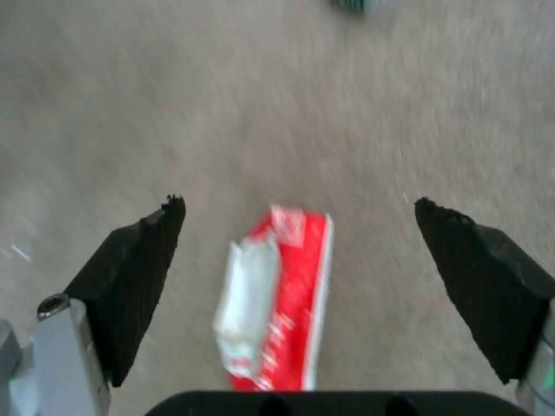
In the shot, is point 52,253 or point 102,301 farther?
point 52,253

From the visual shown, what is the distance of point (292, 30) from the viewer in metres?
0.346

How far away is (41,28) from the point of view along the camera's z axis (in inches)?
13.80

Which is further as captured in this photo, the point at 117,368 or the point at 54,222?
the point at 54,222

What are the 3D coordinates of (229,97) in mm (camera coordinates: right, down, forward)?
(-57, -98, 330)

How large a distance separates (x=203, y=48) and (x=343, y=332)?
29.5 centimetres

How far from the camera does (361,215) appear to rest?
0.993 feet

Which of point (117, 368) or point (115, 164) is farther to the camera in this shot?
point (115, 164)

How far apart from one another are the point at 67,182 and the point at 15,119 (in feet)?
0.303

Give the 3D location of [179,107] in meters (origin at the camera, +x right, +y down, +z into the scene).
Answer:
(-0.116, -0.089, 0.328)

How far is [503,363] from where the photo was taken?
80mm

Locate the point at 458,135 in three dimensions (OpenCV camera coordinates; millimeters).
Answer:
(206, -62, 318)

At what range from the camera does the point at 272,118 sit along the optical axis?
0.324 metres

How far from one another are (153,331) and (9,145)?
23.9 centimetres

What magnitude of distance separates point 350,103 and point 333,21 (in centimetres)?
8.7

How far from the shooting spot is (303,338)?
0.872ft

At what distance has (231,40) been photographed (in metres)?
0.344

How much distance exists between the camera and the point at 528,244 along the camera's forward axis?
0.965ft

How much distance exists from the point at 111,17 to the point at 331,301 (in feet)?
1.222

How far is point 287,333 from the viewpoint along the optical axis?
0.264m

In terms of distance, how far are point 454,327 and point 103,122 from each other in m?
0.420
